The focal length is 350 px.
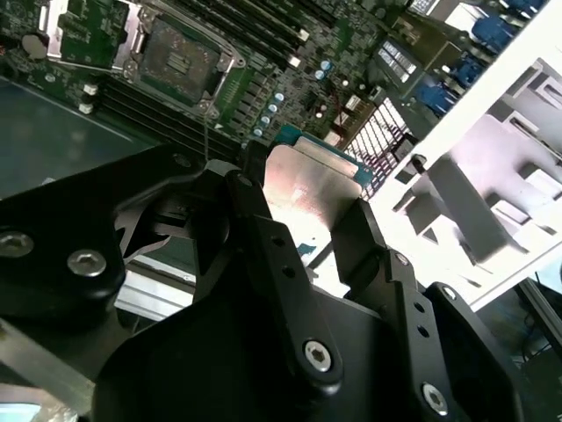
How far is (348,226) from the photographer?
147mm

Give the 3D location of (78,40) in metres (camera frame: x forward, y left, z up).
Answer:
(0.300, 0.175, 0.147)

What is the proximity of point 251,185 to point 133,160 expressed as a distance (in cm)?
3.5

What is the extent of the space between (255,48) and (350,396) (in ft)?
0.967

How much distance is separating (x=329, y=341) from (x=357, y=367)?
1.2cm

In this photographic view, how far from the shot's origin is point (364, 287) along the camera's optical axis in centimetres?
11.8

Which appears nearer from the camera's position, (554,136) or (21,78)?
(21,78)

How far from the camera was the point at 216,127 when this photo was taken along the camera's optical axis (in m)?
0.345

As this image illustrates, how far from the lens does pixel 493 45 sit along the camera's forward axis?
185 millimetres

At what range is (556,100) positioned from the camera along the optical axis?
12.37 inches

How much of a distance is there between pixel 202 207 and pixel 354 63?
25.6 cm

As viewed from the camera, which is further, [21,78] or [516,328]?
[516,328]

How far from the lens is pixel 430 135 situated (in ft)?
0.608

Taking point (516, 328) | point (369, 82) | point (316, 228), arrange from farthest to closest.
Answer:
1. point (516, 328)
2. point (369, 82)
3. point (316, 228)

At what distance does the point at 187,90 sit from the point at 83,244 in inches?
11.23

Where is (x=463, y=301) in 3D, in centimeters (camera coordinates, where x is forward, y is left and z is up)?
(10.9, -5.8, -2.9)

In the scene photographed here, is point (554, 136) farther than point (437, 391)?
Yes

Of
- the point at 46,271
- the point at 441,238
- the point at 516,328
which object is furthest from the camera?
the point at 516,328

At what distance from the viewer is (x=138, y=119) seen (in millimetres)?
339

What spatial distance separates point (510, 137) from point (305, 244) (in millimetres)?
318

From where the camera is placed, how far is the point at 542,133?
355 mm

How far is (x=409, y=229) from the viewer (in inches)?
17.46

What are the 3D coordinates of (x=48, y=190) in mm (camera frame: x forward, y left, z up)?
(72, 48, 4)
